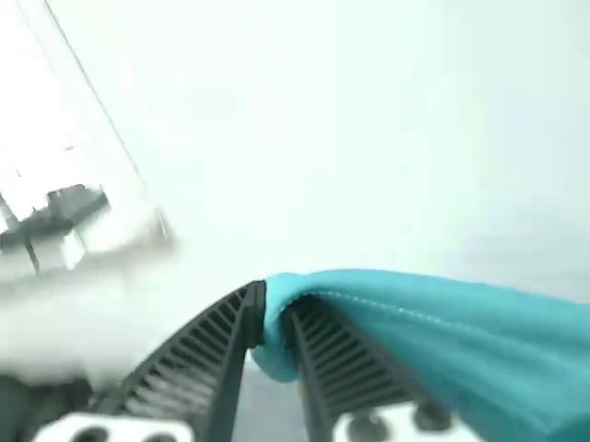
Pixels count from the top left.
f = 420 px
### What is the depth value of the surface at (196, 259)?
roughly 495 mm

### If you stretched a string from the surface at (196, 259) straight to the surface at (399, 26), how long would it be?
roughly 325 mm

### Tell me the distance from the camera to the surface at (57, 157).
roughly 477 mm

### The surface at (399, 26) is how far from the camera?
roughly 373 mm

### What's the camera depth reading for the surface at (349, 254)?
roughly 455 mm

### Along the viewing direction, how far away is the surface at (456, 197)?
roughly 411 mm

### Please report the distance between the lens and the surface at (310, 180).
roughly 436 mm

